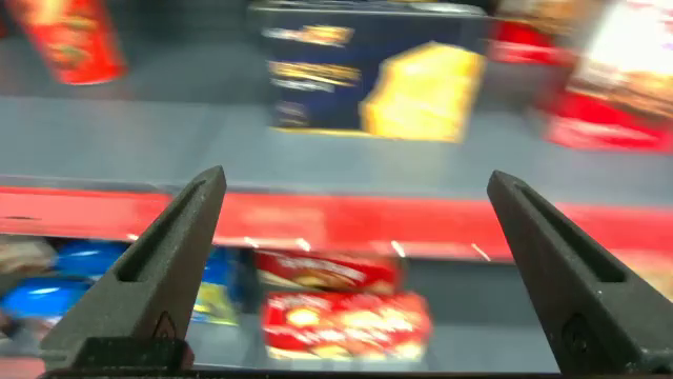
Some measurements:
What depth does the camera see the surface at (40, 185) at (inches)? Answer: 11.2
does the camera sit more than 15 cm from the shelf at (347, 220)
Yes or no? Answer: Yes.
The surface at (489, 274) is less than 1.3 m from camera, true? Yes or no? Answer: Yes.
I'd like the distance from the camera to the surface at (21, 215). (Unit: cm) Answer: 29.6
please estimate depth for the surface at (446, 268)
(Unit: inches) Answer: 25.8
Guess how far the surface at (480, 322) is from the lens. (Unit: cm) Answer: 58.8
